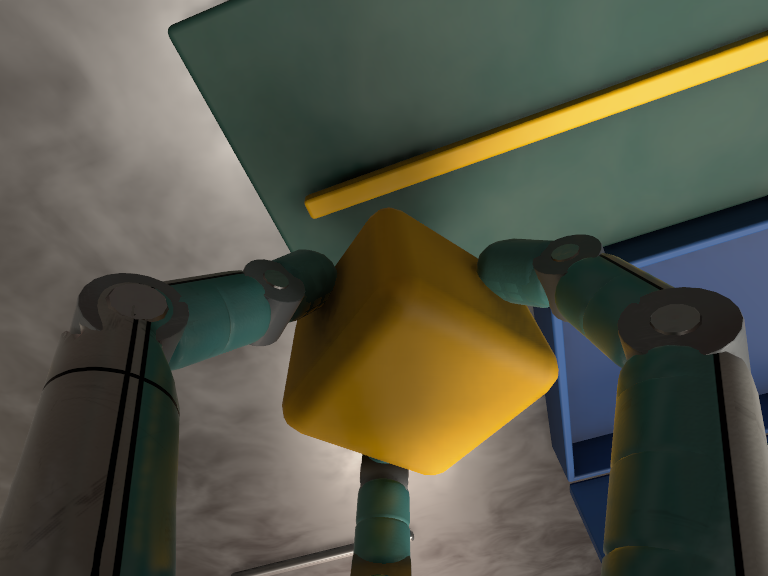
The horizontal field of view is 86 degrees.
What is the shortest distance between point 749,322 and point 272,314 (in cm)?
34.0

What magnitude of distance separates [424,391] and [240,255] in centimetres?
15.5

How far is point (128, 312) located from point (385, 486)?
0.328 feet

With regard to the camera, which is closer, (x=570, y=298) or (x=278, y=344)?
(x=570, y=298)

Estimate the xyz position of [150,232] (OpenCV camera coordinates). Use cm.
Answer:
(-12.1, -2.9, 21.1)

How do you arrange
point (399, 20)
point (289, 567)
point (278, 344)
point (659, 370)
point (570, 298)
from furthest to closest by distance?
point (289, 567), point (278, 344), point (399, 20), point (570, 298), point (659, 370)

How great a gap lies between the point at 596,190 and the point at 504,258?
12.0cm

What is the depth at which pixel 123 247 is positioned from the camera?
21.5cm

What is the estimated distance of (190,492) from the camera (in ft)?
1.188

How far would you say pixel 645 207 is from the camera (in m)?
0.208

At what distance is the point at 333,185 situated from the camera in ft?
0.610

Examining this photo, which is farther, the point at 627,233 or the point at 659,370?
the point at 627,233

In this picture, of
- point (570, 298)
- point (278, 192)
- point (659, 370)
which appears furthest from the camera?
point (278, 192)

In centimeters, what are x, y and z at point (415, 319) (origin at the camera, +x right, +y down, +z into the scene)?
(0.7, 0.7, 9.1)

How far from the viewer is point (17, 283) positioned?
222 millimetres

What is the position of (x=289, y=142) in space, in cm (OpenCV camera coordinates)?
(-4.0, -6.2, 17.3)

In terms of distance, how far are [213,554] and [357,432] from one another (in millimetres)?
446

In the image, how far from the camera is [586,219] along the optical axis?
209 mm

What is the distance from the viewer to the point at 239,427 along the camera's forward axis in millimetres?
314

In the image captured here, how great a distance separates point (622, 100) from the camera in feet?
0.549

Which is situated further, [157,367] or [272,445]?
[272,445]

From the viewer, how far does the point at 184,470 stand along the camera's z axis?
34.1 centimetres

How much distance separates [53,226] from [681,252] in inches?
12.42
